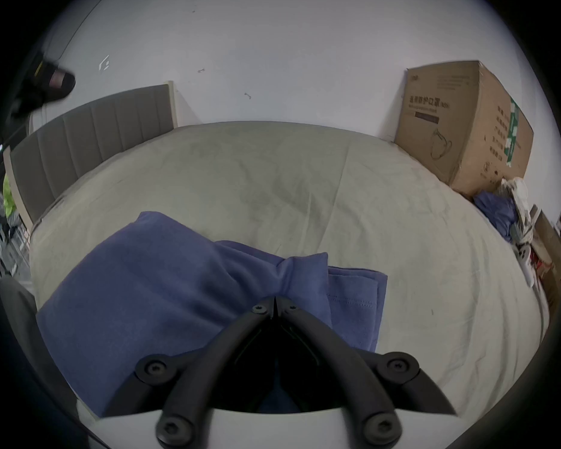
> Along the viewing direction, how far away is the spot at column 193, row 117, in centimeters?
approx. 96.2 cm
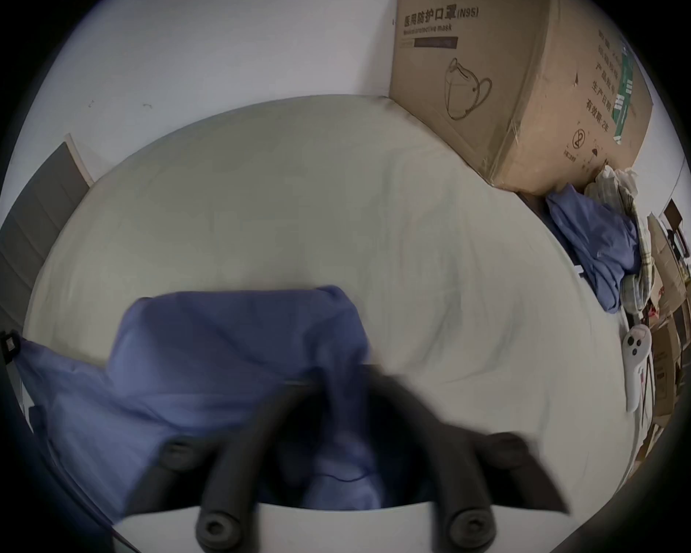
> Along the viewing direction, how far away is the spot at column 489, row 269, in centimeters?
approx. 15.4 cm
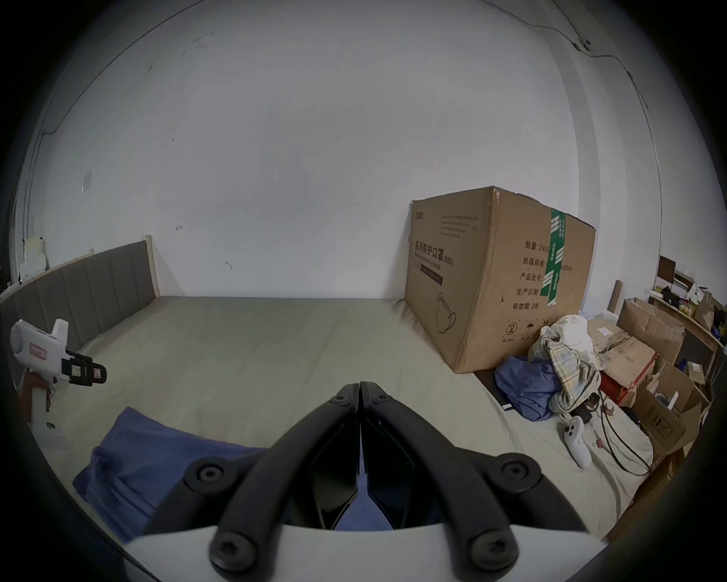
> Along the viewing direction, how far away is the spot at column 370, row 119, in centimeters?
approx. 81.5 cm
